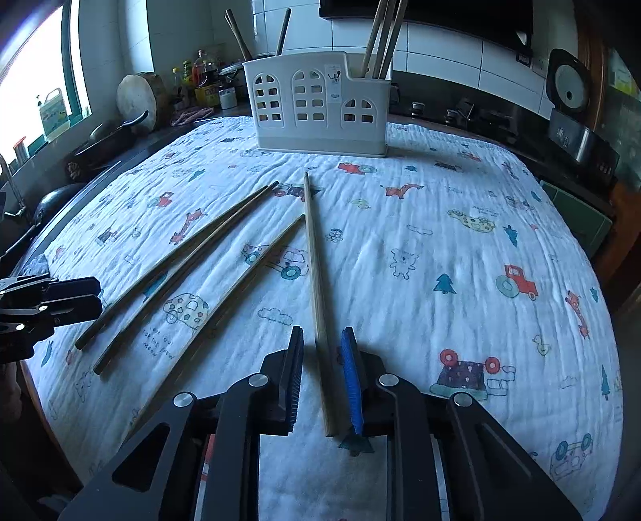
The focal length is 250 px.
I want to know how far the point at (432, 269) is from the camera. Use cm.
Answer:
16.1cm
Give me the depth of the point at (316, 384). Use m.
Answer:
0.115m
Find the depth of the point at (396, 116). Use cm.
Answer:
53.0cm
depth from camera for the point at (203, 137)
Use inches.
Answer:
17.4in
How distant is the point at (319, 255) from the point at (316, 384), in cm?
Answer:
9.0cm
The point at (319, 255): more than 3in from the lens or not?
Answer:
Yes
